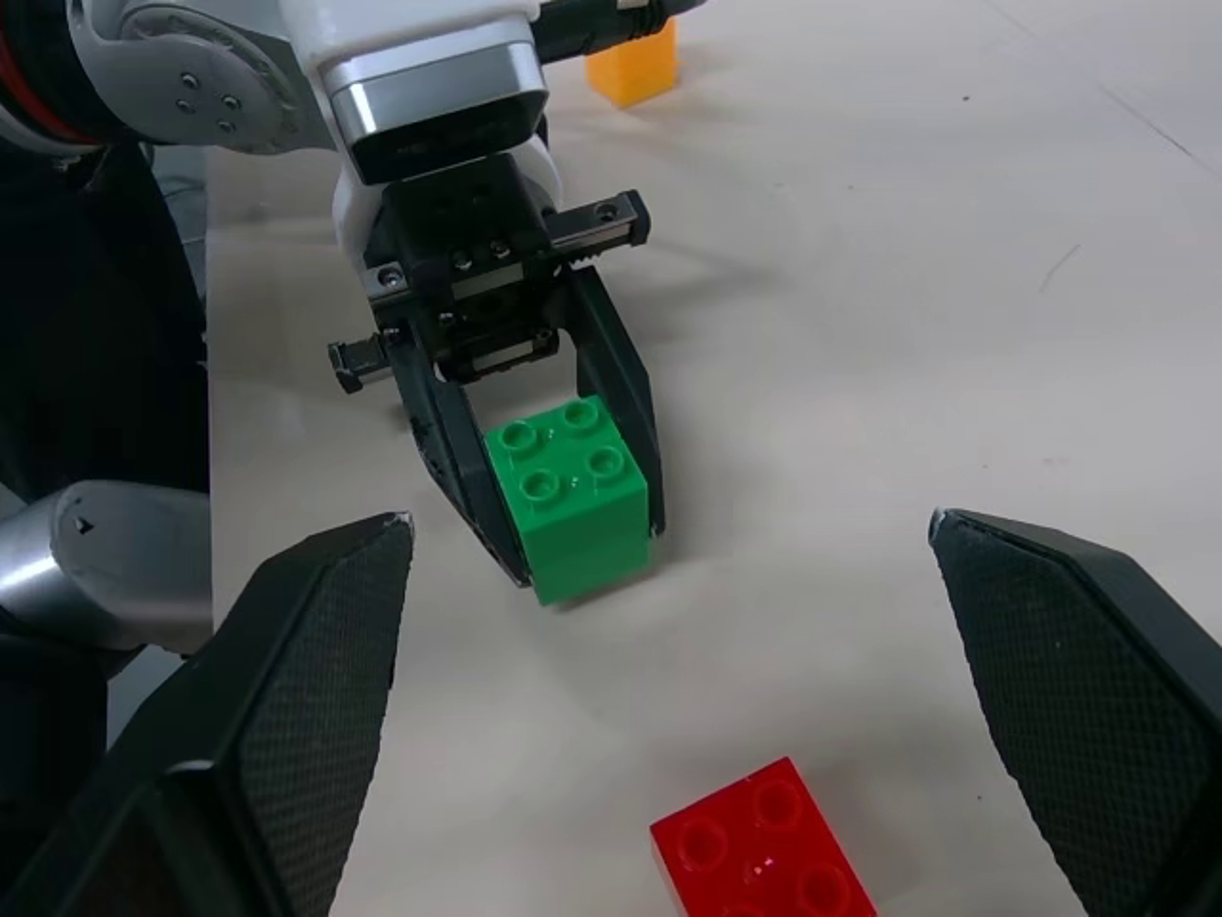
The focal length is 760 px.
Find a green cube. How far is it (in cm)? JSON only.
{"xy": [575, 488], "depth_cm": 16.9}
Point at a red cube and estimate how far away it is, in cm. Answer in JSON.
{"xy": [749, 851], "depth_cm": 13.4}
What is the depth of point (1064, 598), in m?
0.074
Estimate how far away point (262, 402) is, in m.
0.245
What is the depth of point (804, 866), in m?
0.132
